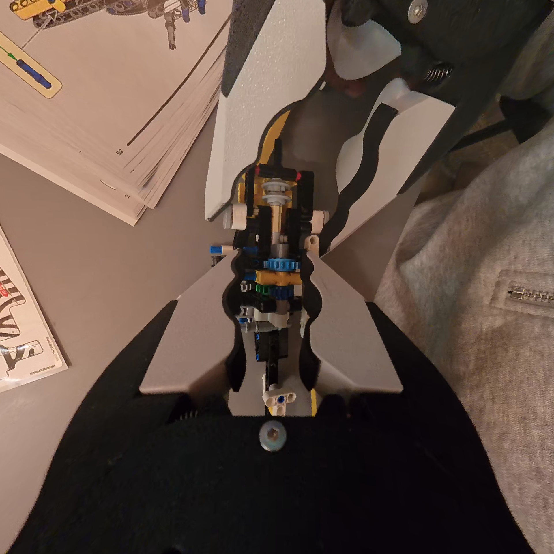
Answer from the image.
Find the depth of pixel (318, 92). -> 0.183 m
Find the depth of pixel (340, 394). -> 0.066 m
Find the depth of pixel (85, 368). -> 0.149 m
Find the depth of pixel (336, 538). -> 0.038 m
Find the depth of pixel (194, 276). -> 0.167 m
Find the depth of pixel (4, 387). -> 0.136 m
